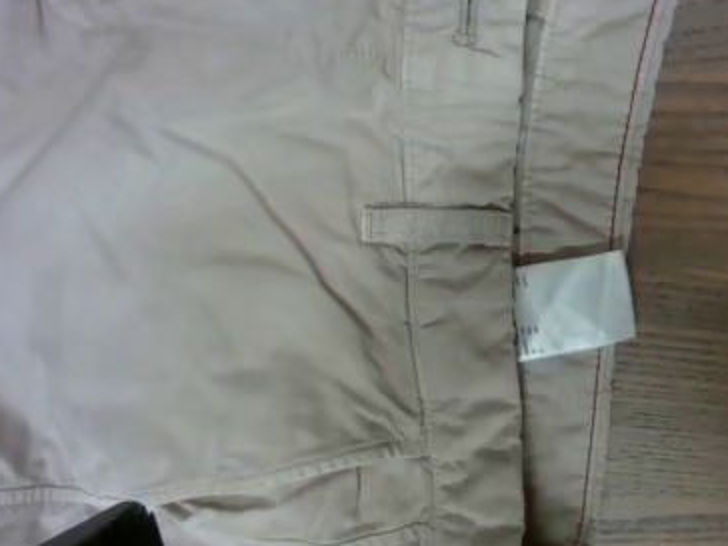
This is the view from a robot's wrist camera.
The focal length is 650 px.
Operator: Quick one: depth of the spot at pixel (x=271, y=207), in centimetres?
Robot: 27.1
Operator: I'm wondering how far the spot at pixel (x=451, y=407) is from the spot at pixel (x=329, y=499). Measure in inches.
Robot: 2.7
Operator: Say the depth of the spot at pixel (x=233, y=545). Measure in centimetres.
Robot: 29.9
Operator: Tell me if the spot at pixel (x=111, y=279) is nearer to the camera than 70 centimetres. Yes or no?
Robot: Yes.
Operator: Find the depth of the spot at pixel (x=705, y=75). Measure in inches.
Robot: 7.9
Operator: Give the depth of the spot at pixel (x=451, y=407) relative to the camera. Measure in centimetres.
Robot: 25.3
